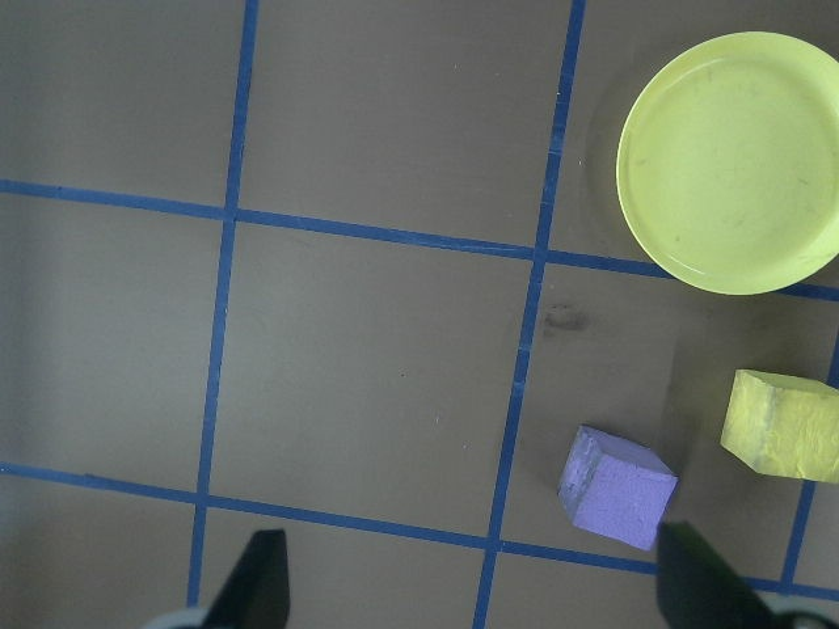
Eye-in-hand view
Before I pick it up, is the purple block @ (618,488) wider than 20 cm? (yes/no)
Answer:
no
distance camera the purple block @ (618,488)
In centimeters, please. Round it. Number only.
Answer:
42
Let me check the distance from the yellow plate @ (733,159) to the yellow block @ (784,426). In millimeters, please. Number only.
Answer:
195
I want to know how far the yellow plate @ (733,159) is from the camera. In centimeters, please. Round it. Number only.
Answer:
45
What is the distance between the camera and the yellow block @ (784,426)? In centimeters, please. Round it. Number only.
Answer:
41
